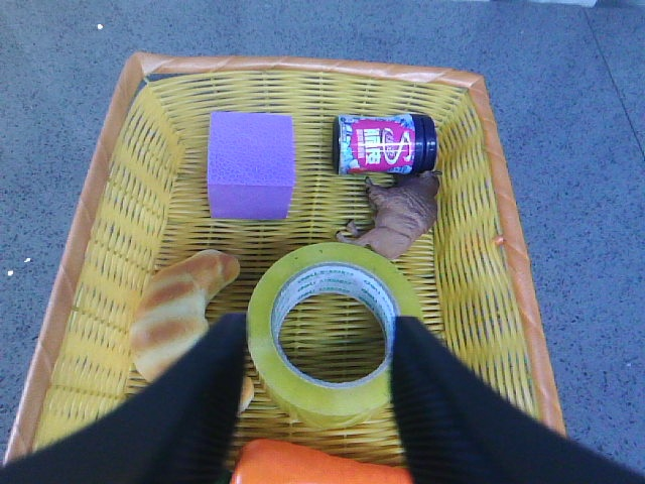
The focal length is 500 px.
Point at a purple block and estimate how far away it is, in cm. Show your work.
Pixel: (252, 146)
Opposite edges: (251, 113), (251, 218)
Size in pixels = 218 - 113 = 105 px
Real size: about 7.8 cm
Distance from the camera = focal length * real size / size in pixels = 500 * 7.8 / 105 = 37.1 cm
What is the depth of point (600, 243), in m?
0.41
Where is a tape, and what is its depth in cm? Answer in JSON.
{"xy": [346, 269], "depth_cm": 33.2}
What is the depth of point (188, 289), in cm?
32.7
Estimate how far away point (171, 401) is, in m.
0.08
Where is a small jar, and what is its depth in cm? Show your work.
Pixel: (397, 143)
Opposite edges: (334, 144), (436, 144)
Size in pixels = 436 - 334 = 102 px
Real size: about 8.1 cm
Distance from the camera = focal length * real size / size in pixels = 500 * 8.1 / 102 = 39.7 cm
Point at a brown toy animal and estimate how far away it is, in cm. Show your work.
Pixel: (406, 206)
Opposite edges: (367, 195), (430, 228)
Size in pixels = sqrt((430 - 367)^2 + (228 - 195)^2) = 71 px
Real size: about 5.4 cm
Distance from the camera = focal length * real size / size in pixels = 500 * 5.4 / 71 = 38.0 cm
